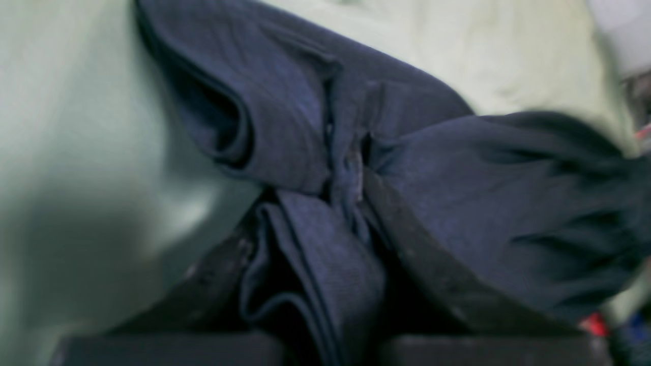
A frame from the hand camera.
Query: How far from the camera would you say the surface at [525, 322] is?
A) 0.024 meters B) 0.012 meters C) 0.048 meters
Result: C) 0.048 meters
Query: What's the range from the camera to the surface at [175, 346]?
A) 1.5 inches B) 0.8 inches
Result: A) 1.5 inches
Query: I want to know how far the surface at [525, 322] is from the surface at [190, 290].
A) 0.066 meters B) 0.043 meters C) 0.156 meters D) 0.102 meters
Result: A) 0.066 meters
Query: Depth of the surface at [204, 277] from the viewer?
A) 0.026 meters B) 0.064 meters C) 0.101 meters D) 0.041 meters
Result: B) 0.064 meters
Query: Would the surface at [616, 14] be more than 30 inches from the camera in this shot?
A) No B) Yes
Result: A) No
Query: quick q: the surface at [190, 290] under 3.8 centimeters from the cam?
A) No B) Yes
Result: A) No
